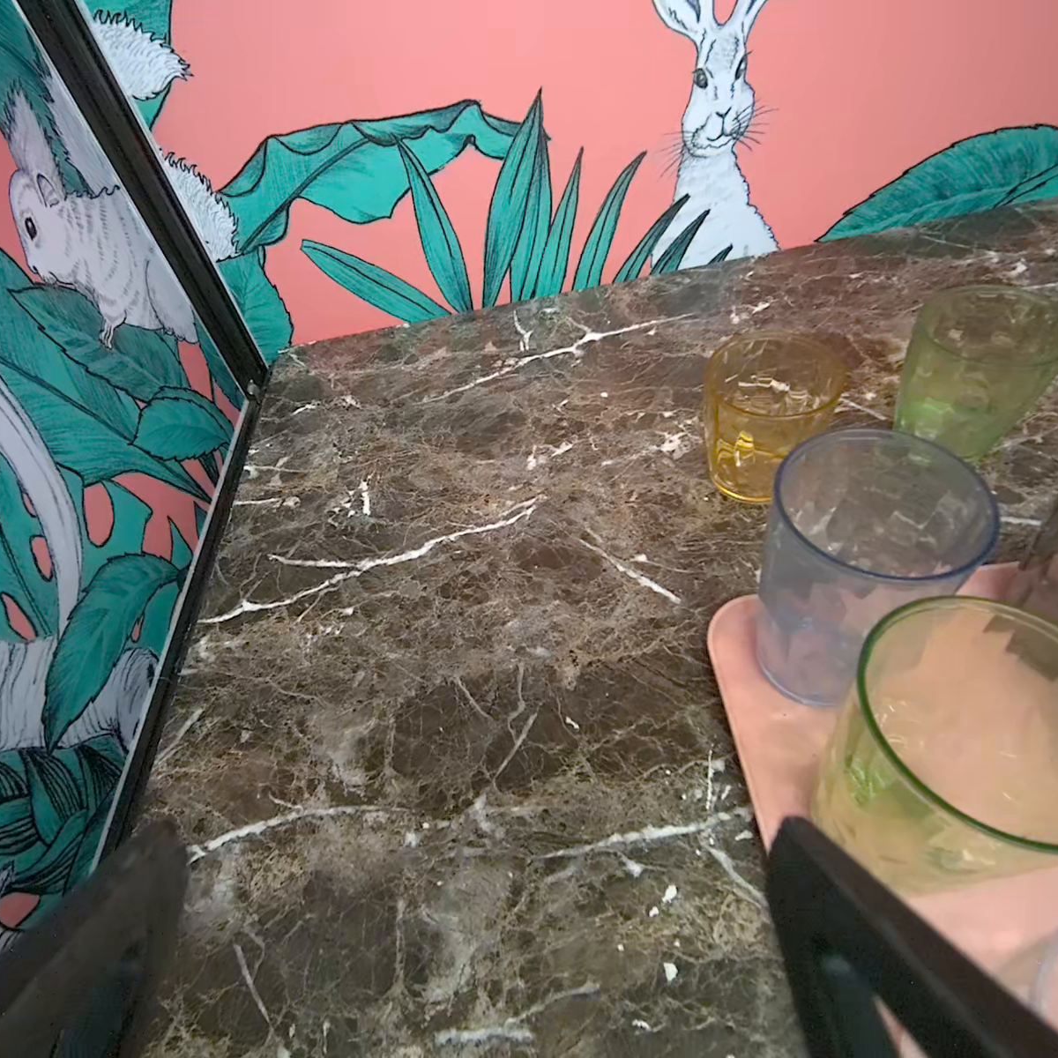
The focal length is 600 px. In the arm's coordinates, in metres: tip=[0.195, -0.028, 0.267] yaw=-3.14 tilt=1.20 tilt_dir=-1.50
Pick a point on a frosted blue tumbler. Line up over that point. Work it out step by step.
Frosted blue tumbler: pixel (884, 512)
Spot straight below the gripper: (561, 1005)
Offset right in the picture ~ 0.184 m
Offset up in the picture ~ 0.168 m
Picture right, in the arm's axes = (cos(yaw), sin(yaw)) = (cos(-3.14), sin(-3.14)) = (-1.000, -0.002)
Picture up, in the arm's axes = (-sin(yaw), cos(yaw)) = (0.002, -1.000)
Move = offset right * picture right + offset up * picture up = 0.184 * (-1.000, -0.002) + 0.168 * (0.002, -1.000) = (-0.184, -0.168) m
Goal = tip + move = (0.195, -0.028) + (-0.184, -0.168) = (0.011, -0.196) m
Distance to move = sqrt((-0.184)**2 + (-0.168)**2) = 0.249 m
Lined up to begin with (within 0.02 m)? 0.249 >= 0.02, so no
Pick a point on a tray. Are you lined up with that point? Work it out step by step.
Tray: pixel (1002, 916)
Spot straight below the gripper: (561, 1005)
Offset right in the picture ~ 0.204 m
Offset up in the picture ~ 0.025 m
Picture right, in the arm's axes = (cos(yaw), sin(yaw)) = (cos(-3.14), sin(-3.14)) = (-1.000, -0.002)
Picture up, in the arm's axes = (-sin(yaw), cos(yaw)) = (0.002, -1.000)
Move = offset right * picture right + offset up * picture up = 0.204 * (-1.000, -0.002) + 0.025 * (0.002, -1.000) = (-0.204, -0.025) m
Goal = tip + move = (0.195, -0.028) + (-0.204, -0.025) = (-0.009, -0.053) m
Distance to move = sqrt((-0.204)**2 + (-0.025)**2) = 0.206 m
Lined up (within 0.02 m)? 0.206 >= 0.02, so no
